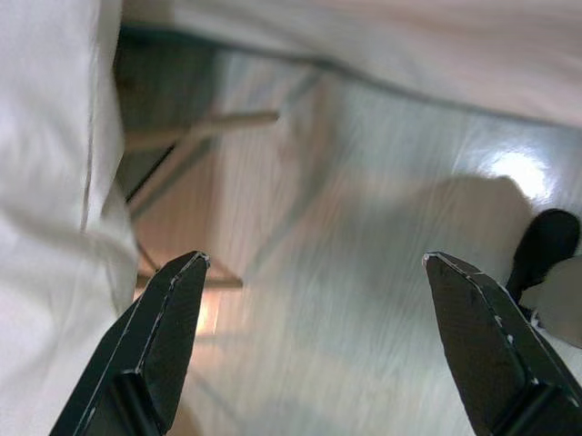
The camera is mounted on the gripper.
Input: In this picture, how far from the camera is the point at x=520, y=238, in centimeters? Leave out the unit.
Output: 60.5
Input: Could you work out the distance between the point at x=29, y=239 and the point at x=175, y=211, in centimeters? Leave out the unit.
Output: 60.6
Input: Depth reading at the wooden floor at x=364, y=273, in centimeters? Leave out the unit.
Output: 71.2
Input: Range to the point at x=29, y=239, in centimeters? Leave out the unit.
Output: 26.1
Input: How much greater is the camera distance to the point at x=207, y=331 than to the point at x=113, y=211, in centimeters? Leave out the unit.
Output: 59.5
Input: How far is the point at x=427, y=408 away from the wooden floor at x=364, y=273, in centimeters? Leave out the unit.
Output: 28.0
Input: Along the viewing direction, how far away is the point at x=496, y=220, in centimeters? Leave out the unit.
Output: 61.5
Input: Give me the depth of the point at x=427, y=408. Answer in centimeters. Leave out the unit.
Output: 69.7
